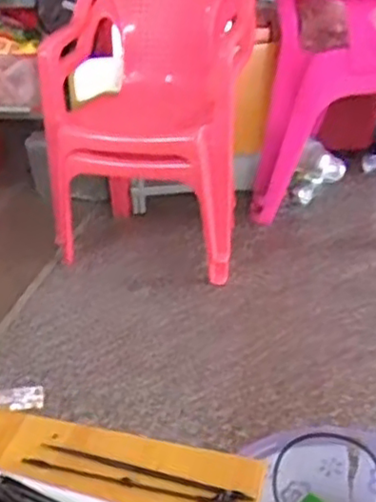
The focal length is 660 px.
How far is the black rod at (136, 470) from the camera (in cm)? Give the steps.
Endpoints: (42, 446), (251, 500)
Physical span: about 17.3 cm
Span in pixels = sqrt((251 - 42)^2 + (500 - 446)^2) = 216 px
Distance = focal length * physical span / span in pixels = 660 * 17.3 / 216 = 52.9 cm
